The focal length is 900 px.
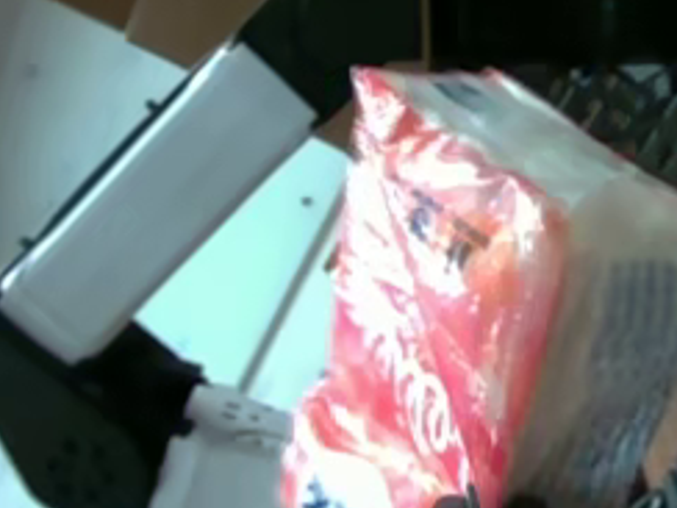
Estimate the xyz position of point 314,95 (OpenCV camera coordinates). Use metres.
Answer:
(-0.008, -0.069, 0.397)

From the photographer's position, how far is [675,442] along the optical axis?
705mm

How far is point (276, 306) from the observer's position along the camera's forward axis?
2932 millimetres

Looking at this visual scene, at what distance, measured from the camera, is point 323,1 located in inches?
15.03

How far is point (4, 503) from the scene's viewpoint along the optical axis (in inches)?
133.29

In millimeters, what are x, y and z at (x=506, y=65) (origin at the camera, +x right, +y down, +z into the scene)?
(76, -84, 391)

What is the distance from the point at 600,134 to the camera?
1.957ft

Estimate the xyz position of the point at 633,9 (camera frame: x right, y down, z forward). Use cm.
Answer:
(13.4, -11.1, 38.8)

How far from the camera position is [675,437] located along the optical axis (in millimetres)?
709

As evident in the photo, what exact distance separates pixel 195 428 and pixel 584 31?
0.279 metres

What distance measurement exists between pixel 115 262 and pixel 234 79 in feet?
0.341

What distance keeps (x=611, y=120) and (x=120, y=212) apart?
0.334m

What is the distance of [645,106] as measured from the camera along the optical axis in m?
0.584

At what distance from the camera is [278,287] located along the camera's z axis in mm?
2908

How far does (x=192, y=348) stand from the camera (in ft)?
9.886
